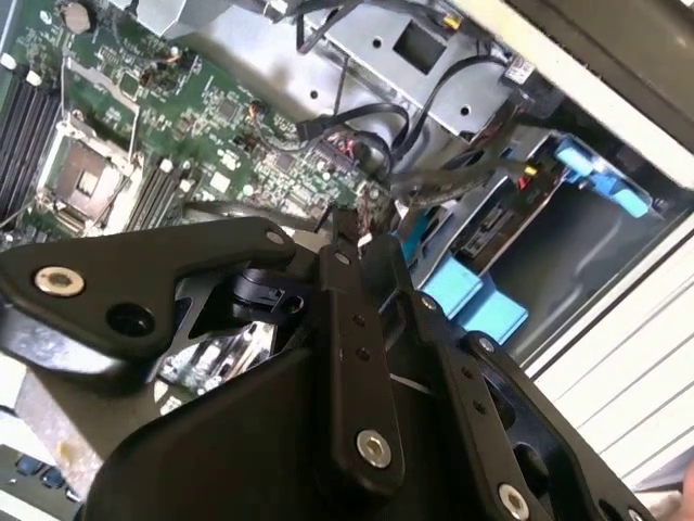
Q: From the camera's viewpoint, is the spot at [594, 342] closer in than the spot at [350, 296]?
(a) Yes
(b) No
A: b
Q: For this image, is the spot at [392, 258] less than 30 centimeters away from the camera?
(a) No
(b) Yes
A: b
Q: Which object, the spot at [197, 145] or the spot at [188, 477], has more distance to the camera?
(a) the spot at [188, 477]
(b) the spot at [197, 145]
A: b
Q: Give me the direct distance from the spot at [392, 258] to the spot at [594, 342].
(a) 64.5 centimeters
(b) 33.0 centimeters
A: b
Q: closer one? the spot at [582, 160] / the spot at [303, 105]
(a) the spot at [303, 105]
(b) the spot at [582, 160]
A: b
